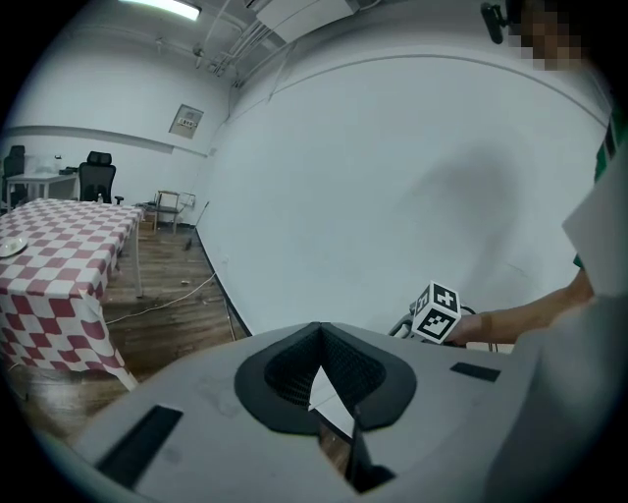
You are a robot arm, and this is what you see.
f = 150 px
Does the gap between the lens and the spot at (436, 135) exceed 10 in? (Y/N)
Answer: Y
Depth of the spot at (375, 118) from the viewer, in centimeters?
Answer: About 53.9 cm
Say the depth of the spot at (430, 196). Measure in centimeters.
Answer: About 43.5 cm
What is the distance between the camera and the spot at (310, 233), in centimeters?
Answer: About 73.8 cm
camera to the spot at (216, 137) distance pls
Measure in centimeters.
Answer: About 207.2 cm
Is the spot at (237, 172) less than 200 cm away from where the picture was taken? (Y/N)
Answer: Y
